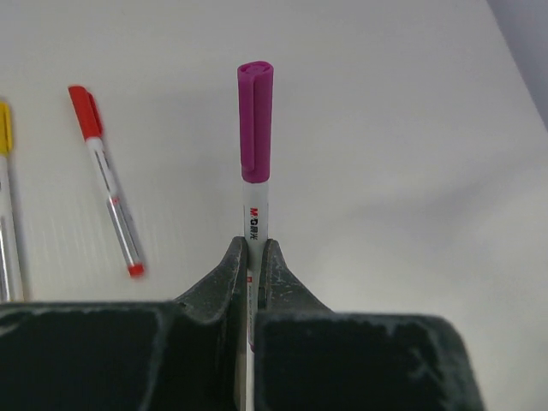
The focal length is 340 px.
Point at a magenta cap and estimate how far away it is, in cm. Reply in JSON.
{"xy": [255, 74], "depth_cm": 10.7}
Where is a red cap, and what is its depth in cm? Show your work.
Pixel: (82, 98)
Edge pixels: (78, 85), (94, 136)
Size in pixels = sqrt((94 - 78)^2 + (136 - 85)^2) = 53 px
Actual size ≈ 3.9 cm
Distance from the camera = focal length * actual size / size in pixels = 340 * 3.9 / 53 = 25.0 cm
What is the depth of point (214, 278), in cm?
10.2
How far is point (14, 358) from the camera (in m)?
0.034
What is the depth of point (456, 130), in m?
0.401
